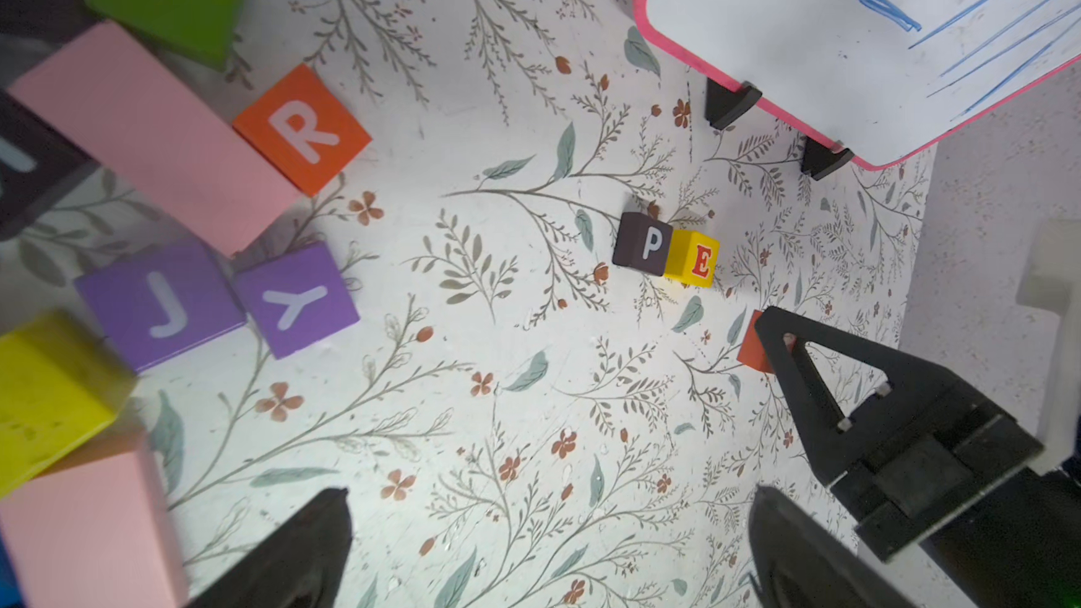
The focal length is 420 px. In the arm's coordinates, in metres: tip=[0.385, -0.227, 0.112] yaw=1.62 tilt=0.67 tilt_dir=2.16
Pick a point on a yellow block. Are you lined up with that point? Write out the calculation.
Yellow block: pixel (693, 252)
Going straight down, the gripper lands at: (418, 363)
Error right in the image ≈ 0.162 m
Error up in the image ≈ 0.039 m
Image right, in the arm's axes = (cos(yaw), sin(yaw)) = (cos(1.62), sin(1.62)) = (-0.049, 0.999)
Image up, in the arm's axes = (-sin(yaw), cos(yaw)) = (-0.999, -0.049)
Move = error right × image right + error up × image up = 0.162 × (-0.049, 0.999) + 0.039 × (-0.999, -0.049) = (-0.047, 0.160) m
Goal = tip + move = (0.385, -0.227) + (-0.047, 0.160) = (0.338, -0.067) m
Length of the move = √((-0.047)² + 0.160²) = 0.167 m
Lined up (within 0.02 m)? 0.167 ≥ 0.02, so no
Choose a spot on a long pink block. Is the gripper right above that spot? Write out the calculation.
Long pink block: pixel (103, 93)
Going straight down, the gripper lands at: (418, 363)
Error right in the image ≈ -0.084 m
Error up in the image ≈ 0.093 m
Image right, in the arm's axes = (cos(yaw), sin(yaw)) = (cos(1.62), sin(1.62)) = (-0.049, 0.999)
Image up, in the arm's axes = (-sin(yaw), cos(yaw)) = (-0.999, -0.049)
Move = error right × image right + error up × image up = -0.084 × (-0.049, 0.999) + 0.093 × (-0.999, -0.049) = (-0.089, -0.088) m
Goal = tip + move = (0.385, -0.227) + (-0.089, -0.088) = (0.296, -0.315) m
Length of the move = √((-0.089)² + (-0.088)²) = 0.125 m
Lined up (within 0.02 m)? 0.125 ≥ 0.02, so no
